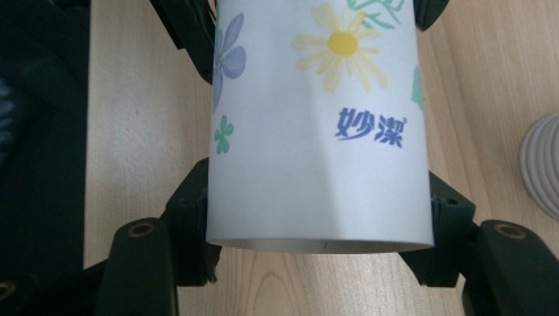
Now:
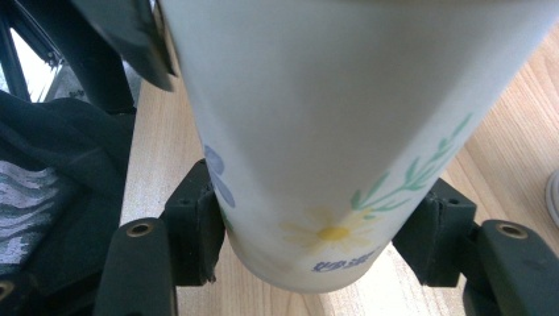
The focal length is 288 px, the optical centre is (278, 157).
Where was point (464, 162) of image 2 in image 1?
[453, 104]
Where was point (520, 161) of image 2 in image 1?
[509, 106]
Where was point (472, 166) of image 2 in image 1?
[460, 109]
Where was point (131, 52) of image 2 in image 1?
moved
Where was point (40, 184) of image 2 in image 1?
out of view
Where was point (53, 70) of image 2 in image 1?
out of view
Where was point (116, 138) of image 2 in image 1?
[73, 44]
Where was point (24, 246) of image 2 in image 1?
out of view
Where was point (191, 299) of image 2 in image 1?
hidden
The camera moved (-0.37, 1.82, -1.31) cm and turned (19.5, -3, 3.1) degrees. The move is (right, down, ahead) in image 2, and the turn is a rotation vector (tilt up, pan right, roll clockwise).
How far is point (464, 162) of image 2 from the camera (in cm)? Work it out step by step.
Match in image 1: (453, 104)
Lens distortion: small
Corrected for the turn = (453, 104) rotated by (-19.5, 3, -3.1) degrees = (472, 193)
Disparity in y = 193 - 162 = 31 px
Pixels from centre = 193 - 157 = 36 px
Depth = (focal length * move down - pixels from centre * move ahead) / disparity = (288 * 1.82 - 36 * (-1.31)) / 31 = (524.16 - (-47.16)) / 31 = 571.32 / 31 = 18.4 cm
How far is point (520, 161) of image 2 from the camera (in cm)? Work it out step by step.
Match in image 1: (509, 106)
Lens distortion: small
Corrected for the turn = (509, 106) rotated by (-19.5, 3, -3.1) degrees = (532, 192)
Disparity in y = 192 - 161 = 31 px
Pixels from centre = 192 - 157 = 35 px
Depth = (focal length * move down - pixels from centre * move ahead) / disparity = (288 * 1.82 - 35 * (-1.31)) / 31 = (524.16 - (-45.85)) / 31 = 570.01 / 31 = 18.4 cm
